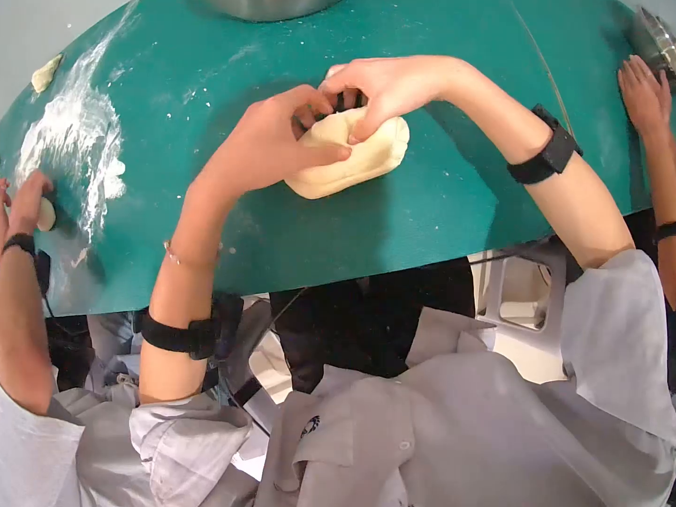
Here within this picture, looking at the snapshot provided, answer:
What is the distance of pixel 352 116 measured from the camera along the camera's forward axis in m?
0.251

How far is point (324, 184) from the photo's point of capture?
253 millimetres

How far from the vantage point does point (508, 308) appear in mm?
940

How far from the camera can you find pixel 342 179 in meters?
0.251

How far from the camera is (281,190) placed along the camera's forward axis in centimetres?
30.0

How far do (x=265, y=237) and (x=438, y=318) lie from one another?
283 mm

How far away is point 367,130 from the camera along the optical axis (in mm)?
238

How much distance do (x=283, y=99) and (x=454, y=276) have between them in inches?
15.68

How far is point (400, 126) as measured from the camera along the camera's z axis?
254 millimetres

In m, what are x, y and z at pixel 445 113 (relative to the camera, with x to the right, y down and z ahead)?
(0.129, -0.166, 0.300)

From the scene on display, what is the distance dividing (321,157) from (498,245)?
234 mm

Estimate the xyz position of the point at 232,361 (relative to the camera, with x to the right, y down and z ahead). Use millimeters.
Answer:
(-254, 265, 637)

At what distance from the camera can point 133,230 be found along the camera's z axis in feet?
1.014

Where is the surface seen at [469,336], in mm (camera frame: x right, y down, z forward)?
(199, 127, 395)

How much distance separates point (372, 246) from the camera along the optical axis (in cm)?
31.0
